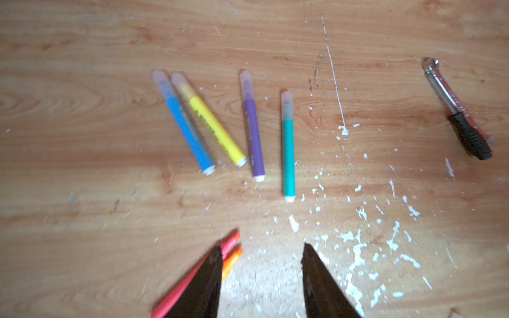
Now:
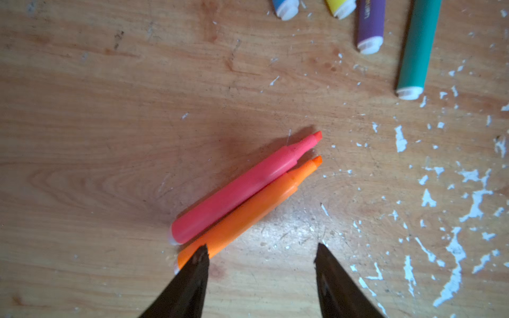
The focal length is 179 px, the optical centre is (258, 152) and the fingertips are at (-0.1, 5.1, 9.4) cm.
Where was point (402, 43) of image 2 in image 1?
[281, 168]
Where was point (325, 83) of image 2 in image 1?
[239, 201]
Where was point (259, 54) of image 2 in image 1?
[197, 194]
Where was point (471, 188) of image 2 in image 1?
[350, 245]
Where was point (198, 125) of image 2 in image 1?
[165, 243]
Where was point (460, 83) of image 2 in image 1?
[323, 182]
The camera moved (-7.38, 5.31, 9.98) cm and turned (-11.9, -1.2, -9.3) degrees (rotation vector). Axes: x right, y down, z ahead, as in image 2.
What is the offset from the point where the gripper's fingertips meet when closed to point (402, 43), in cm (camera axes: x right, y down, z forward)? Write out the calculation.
In image 1: (281, 168)
Lens distortion: small
Without the rotation = (281, 168) rotated by (11.9, 1.2, 9.3) degrees = (285, 135)
Shift in x = 285 − 402 = -117 px
Pixels from centre = 285 − 258 = 27 px
Depth = (focal length × move right − pixels from centre × move ahead) / shift = (179 × (-7.38) − 27 × 9.98) / (-117) = (-1321.02 − 269.46) / (-117) = -1590.48 / (-117) = 13.6 cm
Right of the camera ≈ 10.9 cm
Down from the camera ≈ -7.8 cm
Offset = (right, down, depth) − fingertips = (10.9, -7.8, 13.6) − (-0.1, 5.1, 9.4) = (11.0, -12.9, 4.2) cm
Would closing now pinch that exact spot? no
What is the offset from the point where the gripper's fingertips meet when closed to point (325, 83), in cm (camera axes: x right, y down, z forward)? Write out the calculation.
In image 1: (239, 201)
Lens distortion: small
Without the rotation = (239, 201) rotated by (11.9, 1.2, 9.3) degrees = (239, 160)
Shift in x = 239 − 325 = -86 px
Pixels from centre = 239 − 258 = -19 px
Depth = (focal length × move right − pixels from centre × move ahead) / shift = (179 × (-7.38) − (-19) × 9.98) / (-86) = (-1321.02 − (-189.62)) / (-86) = -1131.4 / (-86) = 13.2 cm
Right of the camera ≈ 4.9 cm
Down from the camera ≈ -4.7 cm
Offset = (right, down, depth) − fingertips = (4.9, -4.7, 13.2) − (-0.1, 5.1, 9.4) = (5.0, -9.8, 3.8) cm
Would closing now pinch that exact spot? no
